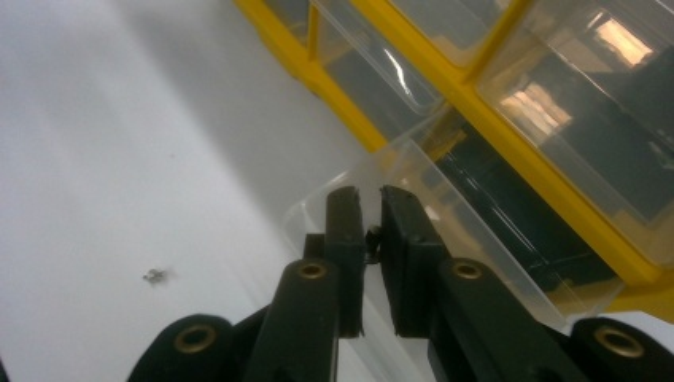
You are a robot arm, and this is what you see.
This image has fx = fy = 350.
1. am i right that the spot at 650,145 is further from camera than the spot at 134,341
no
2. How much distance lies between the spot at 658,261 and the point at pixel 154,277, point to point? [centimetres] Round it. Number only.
27
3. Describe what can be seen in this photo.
A black gripper reaches over a pale surface towards a cabinet with a yellow frame and clear plastic drawers. One of the drawers is pulled out beneath the gripper's jaws. A tiny shiny object lies on the surface to the left.
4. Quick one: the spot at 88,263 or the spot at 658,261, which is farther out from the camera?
spot at 88,263
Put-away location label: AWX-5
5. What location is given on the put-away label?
AWX-5
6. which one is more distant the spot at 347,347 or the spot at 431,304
spot at 347,347
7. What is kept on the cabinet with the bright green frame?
The cabinet's frame is yellow, not green.
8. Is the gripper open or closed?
Nearly closed
